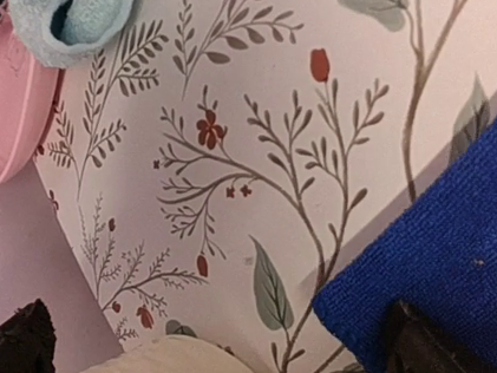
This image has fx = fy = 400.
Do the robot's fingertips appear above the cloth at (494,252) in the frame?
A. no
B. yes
A.

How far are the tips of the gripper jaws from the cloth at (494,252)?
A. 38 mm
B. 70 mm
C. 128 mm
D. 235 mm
B.

